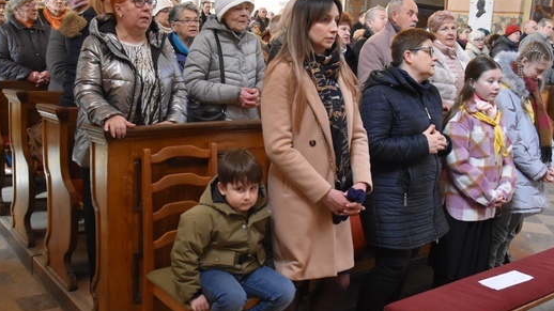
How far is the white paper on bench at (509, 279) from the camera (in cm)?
268.8
